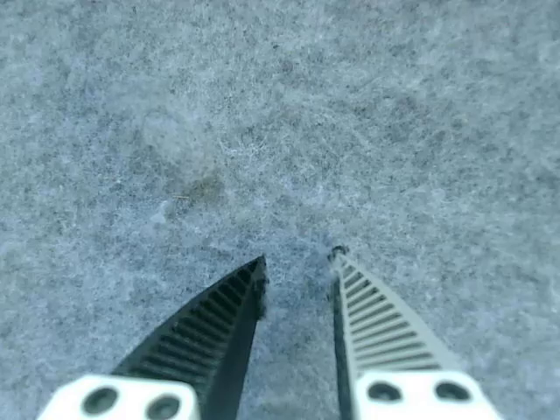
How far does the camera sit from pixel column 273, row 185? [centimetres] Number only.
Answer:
13.5
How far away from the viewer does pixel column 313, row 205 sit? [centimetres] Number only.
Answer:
13.2
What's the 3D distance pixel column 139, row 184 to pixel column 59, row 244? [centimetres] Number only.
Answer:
3.9
